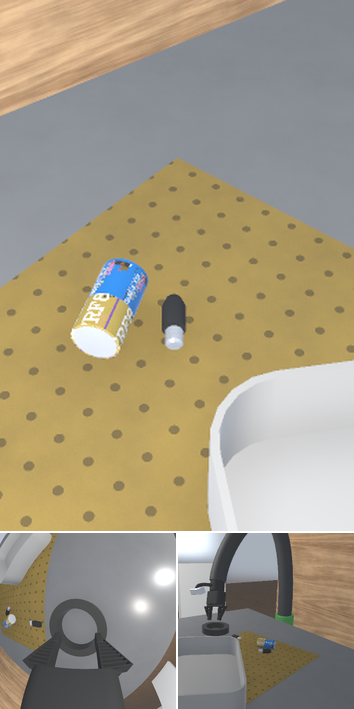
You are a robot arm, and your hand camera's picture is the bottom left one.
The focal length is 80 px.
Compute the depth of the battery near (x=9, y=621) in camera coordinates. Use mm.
Approximately 167 mm.
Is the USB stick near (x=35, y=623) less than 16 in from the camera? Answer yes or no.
Yes.
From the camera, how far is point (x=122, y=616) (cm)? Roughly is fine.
Approximately 14 cm.
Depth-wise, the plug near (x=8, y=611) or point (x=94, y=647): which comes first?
Point (x=94, y=647).
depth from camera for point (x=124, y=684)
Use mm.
Approximately 175 mm.
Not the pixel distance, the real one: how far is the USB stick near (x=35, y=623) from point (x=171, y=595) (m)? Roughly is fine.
Approximately 0.33 m.
